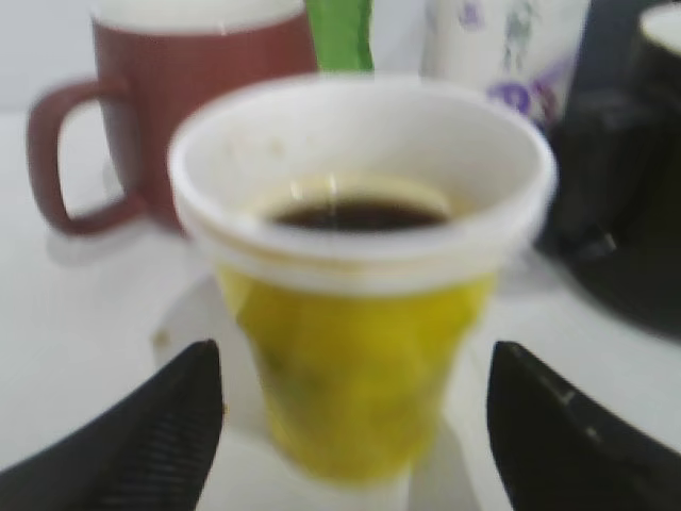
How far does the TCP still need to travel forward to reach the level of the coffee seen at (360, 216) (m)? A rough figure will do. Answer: 0.02
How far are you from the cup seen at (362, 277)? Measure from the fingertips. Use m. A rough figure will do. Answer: 0.05
